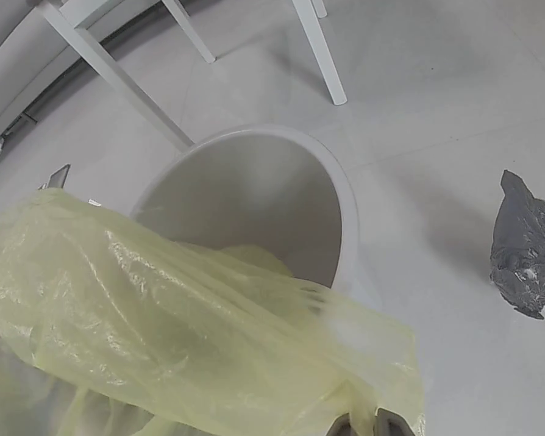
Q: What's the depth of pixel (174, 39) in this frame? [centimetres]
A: around 114.5 cm
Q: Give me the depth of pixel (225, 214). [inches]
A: around 13.7 in
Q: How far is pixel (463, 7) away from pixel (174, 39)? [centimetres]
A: around 99.4 cm
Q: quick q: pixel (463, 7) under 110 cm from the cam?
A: yes
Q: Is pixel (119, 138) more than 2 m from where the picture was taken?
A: no
